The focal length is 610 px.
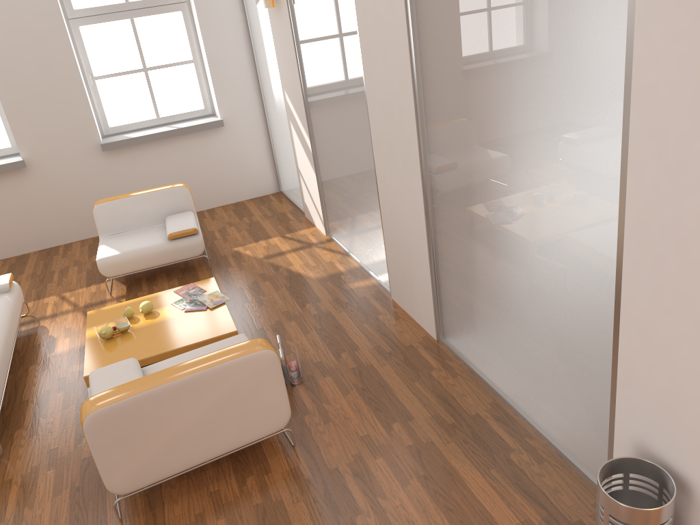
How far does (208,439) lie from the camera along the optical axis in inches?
114

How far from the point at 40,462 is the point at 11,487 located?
189mm

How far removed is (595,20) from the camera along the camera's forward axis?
76.9 inches

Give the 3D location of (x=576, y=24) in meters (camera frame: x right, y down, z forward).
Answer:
(0.76, -0.80, 2.04)

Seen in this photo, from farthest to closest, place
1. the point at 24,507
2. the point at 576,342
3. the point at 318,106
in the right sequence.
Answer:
the point at 318,106 > the point at 24,507 > the point at 576,342

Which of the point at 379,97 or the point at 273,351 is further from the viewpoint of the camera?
the point at 379,97

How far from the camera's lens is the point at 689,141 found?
5.65 ft

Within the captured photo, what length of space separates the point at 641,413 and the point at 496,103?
53.7 inches

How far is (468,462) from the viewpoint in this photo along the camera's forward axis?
291cm

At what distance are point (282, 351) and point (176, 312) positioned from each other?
1.20 metres

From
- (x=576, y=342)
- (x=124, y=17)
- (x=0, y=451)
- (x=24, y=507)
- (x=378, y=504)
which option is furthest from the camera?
(x=124, y=17)

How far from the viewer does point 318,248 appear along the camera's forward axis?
18.5 feet

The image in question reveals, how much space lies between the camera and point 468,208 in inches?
121

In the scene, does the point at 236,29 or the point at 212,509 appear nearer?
the point at 212,509

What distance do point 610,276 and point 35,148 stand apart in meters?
6.05

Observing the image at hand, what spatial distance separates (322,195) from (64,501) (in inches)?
134

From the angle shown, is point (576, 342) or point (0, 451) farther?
point (0, 451)

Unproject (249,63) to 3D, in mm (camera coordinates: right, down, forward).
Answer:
(-1127, -2242, 6819)

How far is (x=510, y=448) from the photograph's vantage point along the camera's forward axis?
2.96 m

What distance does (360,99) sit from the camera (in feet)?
13.4

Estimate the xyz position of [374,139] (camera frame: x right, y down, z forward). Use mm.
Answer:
(164, -812, 3989)

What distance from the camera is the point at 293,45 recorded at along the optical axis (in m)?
5.18

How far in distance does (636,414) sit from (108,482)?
2247 millimetres
